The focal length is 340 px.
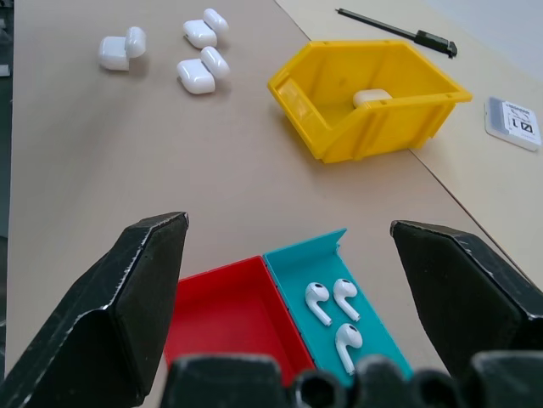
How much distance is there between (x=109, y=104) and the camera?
32.5 centimetres

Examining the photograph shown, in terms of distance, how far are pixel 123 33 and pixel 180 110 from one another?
0.164 m

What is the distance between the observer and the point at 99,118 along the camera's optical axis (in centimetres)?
31.1

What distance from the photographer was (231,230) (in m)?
0.261

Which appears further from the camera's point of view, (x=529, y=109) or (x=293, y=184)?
(x=529, y=109)

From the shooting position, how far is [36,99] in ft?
1.014

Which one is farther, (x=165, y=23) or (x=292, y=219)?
(x=165, y=23)

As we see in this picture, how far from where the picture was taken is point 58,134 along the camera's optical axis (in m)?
0.288

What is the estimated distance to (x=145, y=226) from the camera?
0.078 m

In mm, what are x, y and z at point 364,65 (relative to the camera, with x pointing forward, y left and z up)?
(375, -109, 155)

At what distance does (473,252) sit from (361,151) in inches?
10.30

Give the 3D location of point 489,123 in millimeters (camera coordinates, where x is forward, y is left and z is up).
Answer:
(433, -291, 105)

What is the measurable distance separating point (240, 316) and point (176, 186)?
0.399 ft

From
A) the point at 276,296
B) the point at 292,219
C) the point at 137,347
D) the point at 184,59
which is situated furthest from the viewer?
the point at 184,59

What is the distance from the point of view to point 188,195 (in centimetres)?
27.5

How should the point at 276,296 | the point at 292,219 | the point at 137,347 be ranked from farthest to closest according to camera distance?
the point at 292,219
the point at 276,296
the point at 137,347

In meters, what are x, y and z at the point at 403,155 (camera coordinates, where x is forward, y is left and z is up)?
(0.364, -0.148, 0.053)

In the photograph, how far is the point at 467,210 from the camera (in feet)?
1.078

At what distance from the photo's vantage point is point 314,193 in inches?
11.95

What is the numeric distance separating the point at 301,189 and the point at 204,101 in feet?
0.487

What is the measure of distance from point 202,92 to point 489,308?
34.8 centimetres

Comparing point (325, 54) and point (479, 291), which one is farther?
point (325, 54)

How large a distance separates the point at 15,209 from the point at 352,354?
0.252 metres
